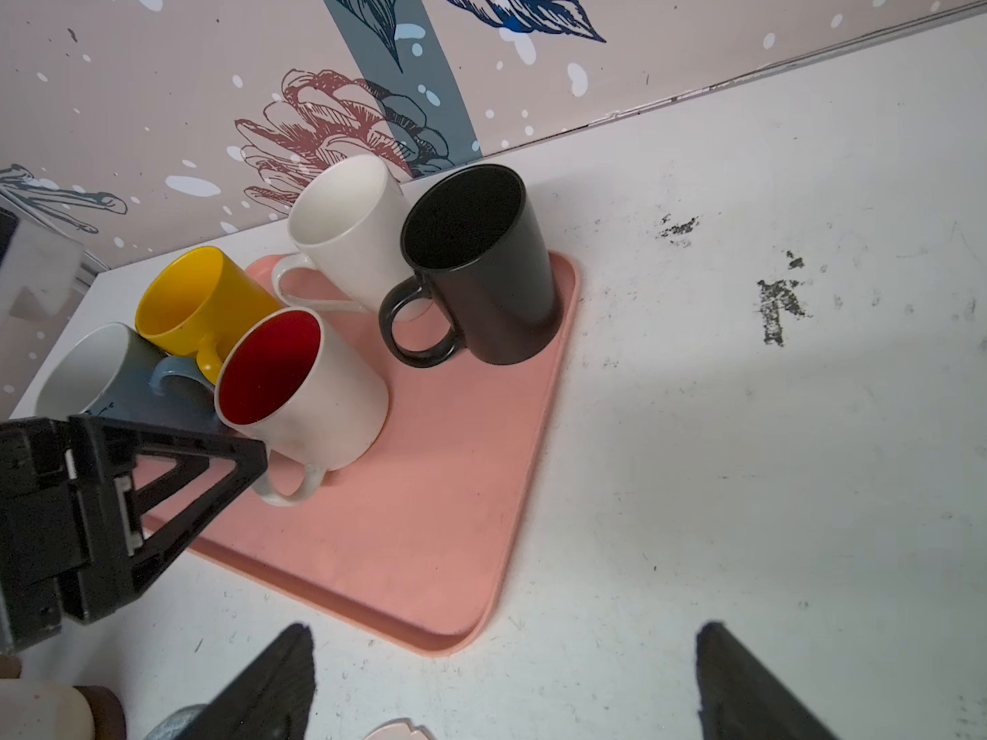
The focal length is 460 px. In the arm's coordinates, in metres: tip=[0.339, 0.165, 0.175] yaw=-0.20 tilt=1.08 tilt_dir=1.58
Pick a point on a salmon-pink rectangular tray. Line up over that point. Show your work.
Salmon-pink rectangular tray: at (391, 550)
Going straight down, the gripper lands at: (621, 676)
Error right in the picture: about -0.136 m
Error up in the picture: about 0.067 m
Picture right, in the arm's axes = (cos(yaw), sin(yaw)) = (cos(-0.20), sin(-0.20)) = (0.980, -0.199)
Picture up, in the arm's axes = (-sin(yaw), cos(yaw)) = (0.199, 0.980)
Move = error right * picture right + error up * picture up = -0.136 * (0.980, -0.199) + 0.067 * (0.199, 0.980) = (-0.120, 0.093) m
Goal = tip + move = (0.339, 0.165) + (-0.120, 0.093) = (0.219, 0.258) m
Length of the move = sqrt((-0.120)^2 + 0.093^2) = 0.152 m
Lined up before moving (within 0.02 m)? 0.152 >= 0.02, so no
